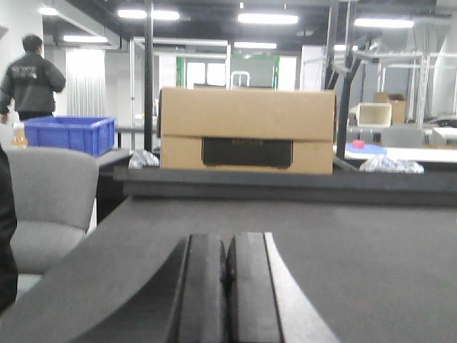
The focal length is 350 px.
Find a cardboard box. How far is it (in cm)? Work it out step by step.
Pixel: (246, 130)
Edges: (161, 128), (333, 132)
Span in pixels = √((333 - 161)² + (132 - 128)²) = 172 px
Actual span ≈ 45.4 cm
Depth = focal length · actual span / span in pixels = 350 · 45.4 / 172 = 92.4 cm
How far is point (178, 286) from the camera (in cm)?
8.4
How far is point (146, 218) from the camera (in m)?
0.782
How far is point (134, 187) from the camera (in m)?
0.932
